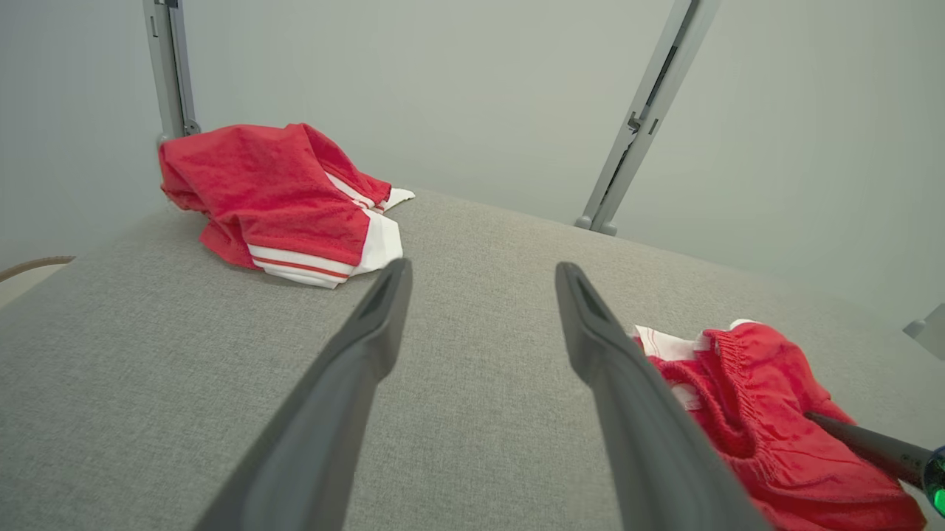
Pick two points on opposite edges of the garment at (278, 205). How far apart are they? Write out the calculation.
Physical size ≈ 12.1 cm
Opposite edges: (262, 268), (301, 123)
Apparent size = sqrt((301 - 262)^2 + (268 - 123)^2) = 150 px
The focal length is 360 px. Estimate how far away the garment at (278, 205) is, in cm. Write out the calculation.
Distance from the camera = focal length * physical size / apparent size = 360 * 12.1 / 150 = 29.0 cm
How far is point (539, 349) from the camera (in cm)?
29.3
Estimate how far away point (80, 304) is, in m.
0.243
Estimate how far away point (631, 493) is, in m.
0.059
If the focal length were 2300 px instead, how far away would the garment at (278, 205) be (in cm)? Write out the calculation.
Distance from the camera = focal length * physical size / apparent size = 2300 * 12.1 / 150 = 185.5 cm
